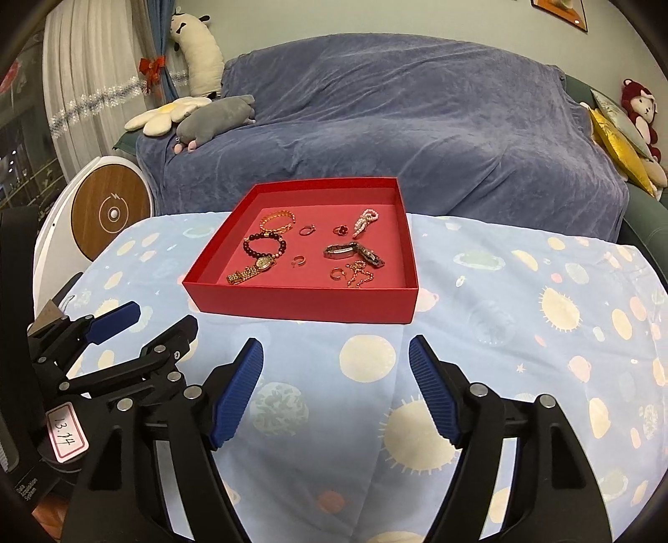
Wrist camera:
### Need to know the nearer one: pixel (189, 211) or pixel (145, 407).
Pixel (145, 407).

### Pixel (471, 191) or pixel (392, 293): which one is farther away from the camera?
Pixel (471, 191).

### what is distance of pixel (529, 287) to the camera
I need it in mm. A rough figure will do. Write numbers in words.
Two hundred fifty-one millimetres.

